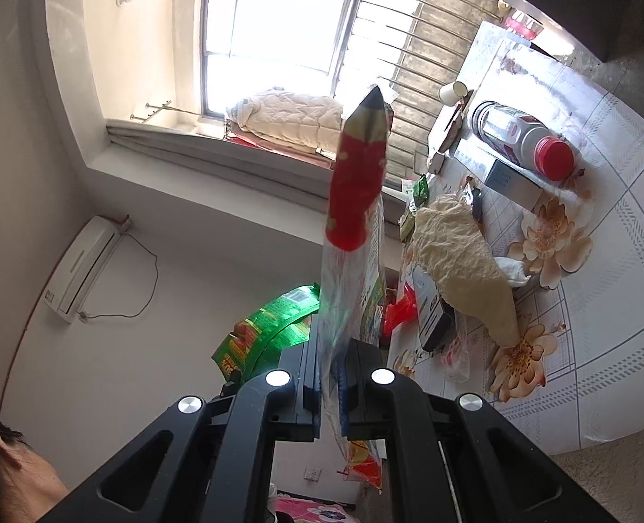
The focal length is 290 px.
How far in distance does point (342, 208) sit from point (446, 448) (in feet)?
0.238

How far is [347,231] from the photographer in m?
0.074

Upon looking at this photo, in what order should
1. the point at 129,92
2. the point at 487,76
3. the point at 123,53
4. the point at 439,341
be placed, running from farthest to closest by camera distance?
the point at 129,92 > the point at 123,53 > the point at 487,76 > the point at 439,341

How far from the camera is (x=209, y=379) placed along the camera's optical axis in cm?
155.9

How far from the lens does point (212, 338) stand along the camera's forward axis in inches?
66.85

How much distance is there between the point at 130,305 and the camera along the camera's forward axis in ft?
5.393

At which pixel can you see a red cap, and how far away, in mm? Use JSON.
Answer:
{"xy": [555, 160], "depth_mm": 175}

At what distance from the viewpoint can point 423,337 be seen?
0.376m

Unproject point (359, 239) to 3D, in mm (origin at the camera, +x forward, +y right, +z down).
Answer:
(76, 10, -6)

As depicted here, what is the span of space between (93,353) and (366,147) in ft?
7.100

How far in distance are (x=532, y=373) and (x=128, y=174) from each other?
6.700 feet

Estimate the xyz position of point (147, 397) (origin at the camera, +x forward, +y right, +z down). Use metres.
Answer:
(1.386, -1.088, 0.854)

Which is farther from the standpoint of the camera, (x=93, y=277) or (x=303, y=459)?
(x=93, y=277)

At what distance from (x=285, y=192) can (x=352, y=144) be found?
1.610m

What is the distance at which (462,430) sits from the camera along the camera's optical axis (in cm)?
5.7

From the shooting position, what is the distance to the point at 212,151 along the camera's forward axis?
151.1 centimetres

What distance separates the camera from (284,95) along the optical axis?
2.053 metres

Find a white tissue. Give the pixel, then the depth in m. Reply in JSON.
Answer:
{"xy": [515, 272], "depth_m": 0.217}

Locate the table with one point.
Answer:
(608, 295)

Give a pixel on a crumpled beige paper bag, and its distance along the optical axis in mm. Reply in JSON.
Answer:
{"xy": [464, 262], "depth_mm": 258}

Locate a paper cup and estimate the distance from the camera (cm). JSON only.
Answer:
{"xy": [453, 91], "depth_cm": 63.7}

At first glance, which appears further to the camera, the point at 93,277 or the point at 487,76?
the point at 93,277
